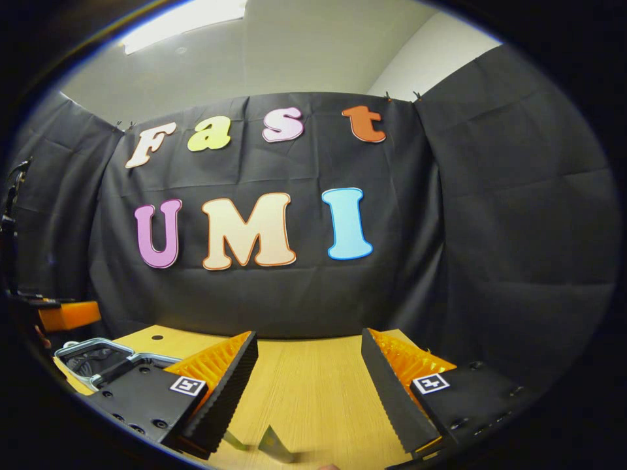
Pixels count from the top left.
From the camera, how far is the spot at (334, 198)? 0.821 m.
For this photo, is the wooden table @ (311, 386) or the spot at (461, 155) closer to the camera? The wooden table @ (311, 386).
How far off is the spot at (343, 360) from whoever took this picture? 0.562 m.
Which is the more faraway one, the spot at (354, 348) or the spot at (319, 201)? The spot at (319, 201).
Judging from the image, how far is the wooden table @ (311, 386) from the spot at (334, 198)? 0.745 m.
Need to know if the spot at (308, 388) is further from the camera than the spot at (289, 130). No.
